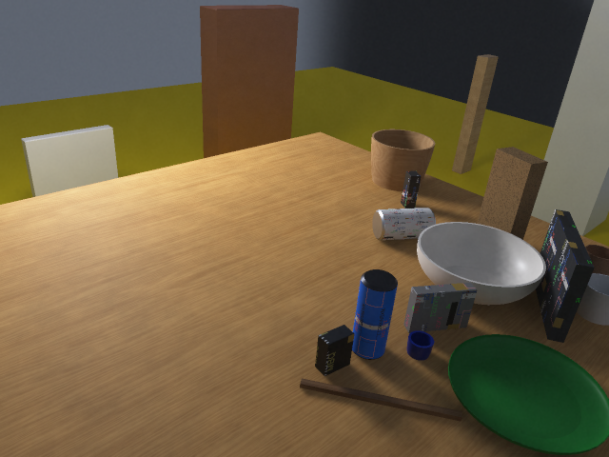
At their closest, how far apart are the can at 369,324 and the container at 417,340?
3.3 centimetres
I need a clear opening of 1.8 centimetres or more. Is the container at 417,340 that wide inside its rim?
Yes
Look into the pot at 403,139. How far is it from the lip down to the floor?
11.8 centimetres
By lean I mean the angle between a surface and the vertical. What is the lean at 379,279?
90°
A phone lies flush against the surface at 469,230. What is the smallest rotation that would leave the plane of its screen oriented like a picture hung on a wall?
9°
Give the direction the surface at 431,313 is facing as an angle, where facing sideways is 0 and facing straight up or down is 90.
0°
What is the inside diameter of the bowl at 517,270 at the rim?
21.9 centimetres
